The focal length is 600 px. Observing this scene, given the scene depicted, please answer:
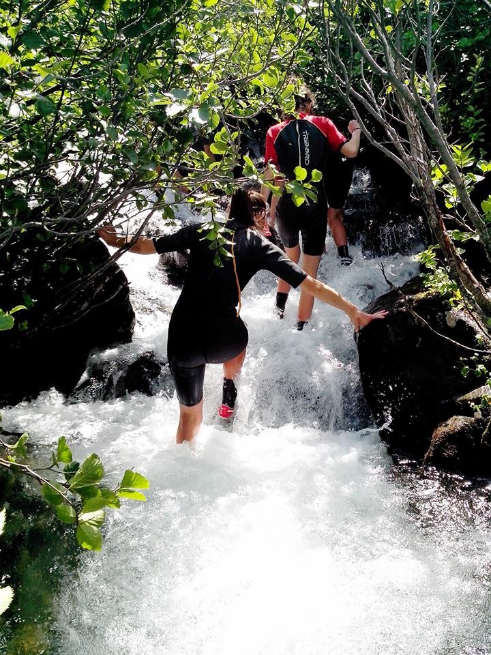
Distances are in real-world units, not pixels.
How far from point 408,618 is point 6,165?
330cm

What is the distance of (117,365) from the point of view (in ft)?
21.8

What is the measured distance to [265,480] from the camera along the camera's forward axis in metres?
4.74

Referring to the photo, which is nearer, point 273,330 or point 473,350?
point 473,350

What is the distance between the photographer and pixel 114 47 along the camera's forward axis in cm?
289

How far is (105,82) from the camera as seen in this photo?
120 inches

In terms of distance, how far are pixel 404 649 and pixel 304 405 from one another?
3.25 m

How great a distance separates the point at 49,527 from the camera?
4020 millimetres

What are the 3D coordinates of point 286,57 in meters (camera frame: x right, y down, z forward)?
(0.25, -1.63, 3.62)

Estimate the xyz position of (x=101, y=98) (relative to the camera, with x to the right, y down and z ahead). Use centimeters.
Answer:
(-62, -99, 260)

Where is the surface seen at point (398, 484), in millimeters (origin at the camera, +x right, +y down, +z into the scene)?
(1203, 1230, 4715)

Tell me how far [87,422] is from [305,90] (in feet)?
13.5

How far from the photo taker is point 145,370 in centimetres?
663

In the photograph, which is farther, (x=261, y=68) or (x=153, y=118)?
(x=261, y=68)

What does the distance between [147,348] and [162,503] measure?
276 centimetres

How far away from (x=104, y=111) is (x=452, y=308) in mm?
3581

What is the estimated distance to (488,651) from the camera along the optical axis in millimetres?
3113

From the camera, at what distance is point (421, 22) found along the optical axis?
310 centimetres

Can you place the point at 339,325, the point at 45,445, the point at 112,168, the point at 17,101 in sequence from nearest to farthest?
the point at 17,101
the point at 112,168
the point at 45,445
the point at 339,325

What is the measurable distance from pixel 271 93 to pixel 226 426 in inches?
110

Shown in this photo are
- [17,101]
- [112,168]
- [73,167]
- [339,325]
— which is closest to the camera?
[17,101]

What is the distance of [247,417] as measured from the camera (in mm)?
6207

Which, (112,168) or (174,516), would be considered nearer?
(112,168)
